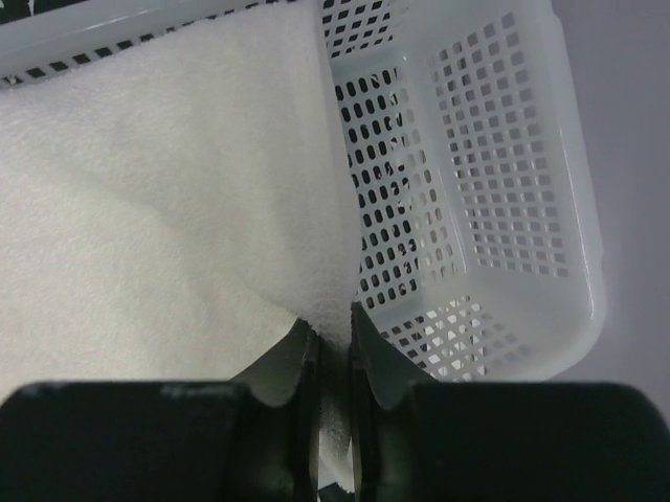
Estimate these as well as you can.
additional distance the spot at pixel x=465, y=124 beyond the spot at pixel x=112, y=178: 9.6 cm
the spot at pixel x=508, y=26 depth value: 22.7 cm
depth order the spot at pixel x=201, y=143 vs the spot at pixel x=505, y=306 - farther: the spot at pixel x=505, y=306
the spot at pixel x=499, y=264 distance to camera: 30.8 cm
